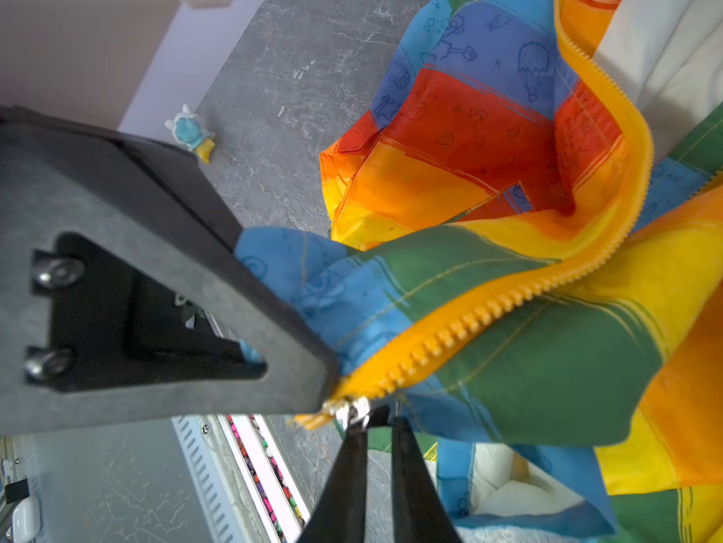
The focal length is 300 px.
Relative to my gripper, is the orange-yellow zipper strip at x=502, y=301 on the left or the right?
right
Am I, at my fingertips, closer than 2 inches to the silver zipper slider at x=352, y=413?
yep
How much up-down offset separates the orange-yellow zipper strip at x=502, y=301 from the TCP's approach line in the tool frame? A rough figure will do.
up by 2 inches
